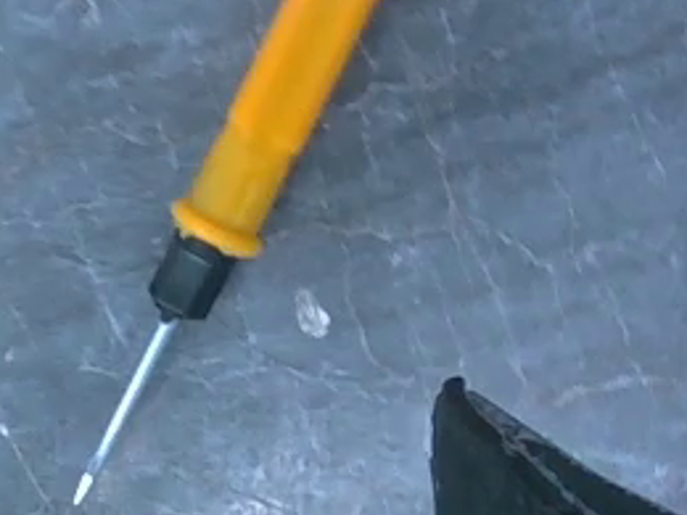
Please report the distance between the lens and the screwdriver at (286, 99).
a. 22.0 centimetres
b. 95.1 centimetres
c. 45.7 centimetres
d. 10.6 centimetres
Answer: a
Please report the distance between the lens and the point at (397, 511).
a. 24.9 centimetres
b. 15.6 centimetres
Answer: a
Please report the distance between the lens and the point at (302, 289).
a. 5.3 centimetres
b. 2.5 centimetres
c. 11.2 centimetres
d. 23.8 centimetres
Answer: d
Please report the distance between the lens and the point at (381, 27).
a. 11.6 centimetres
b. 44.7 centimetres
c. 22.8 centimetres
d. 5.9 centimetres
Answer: c
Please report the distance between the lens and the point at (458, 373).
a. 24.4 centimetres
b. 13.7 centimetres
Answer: a
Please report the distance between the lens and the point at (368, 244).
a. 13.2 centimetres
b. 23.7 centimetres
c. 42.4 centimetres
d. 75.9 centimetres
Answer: b
